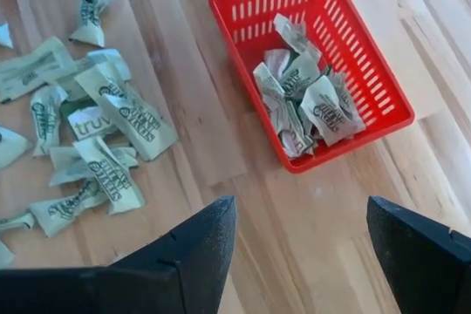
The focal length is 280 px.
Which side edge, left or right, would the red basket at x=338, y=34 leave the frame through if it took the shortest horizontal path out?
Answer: right
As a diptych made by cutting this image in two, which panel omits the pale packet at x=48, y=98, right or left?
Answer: right
